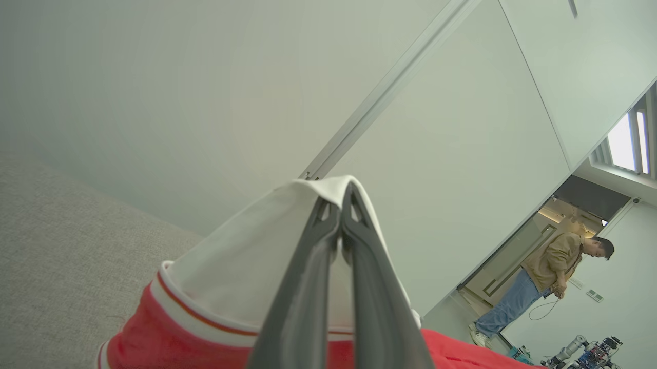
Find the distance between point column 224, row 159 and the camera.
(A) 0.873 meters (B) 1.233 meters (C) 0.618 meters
(C) 0.618 meters

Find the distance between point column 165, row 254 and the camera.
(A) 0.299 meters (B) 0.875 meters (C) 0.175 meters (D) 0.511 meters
(A) 0.299 meters

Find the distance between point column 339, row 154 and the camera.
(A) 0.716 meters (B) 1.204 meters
(A) 0.716 meters

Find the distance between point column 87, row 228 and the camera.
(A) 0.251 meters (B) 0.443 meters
(A) 0.251 meters

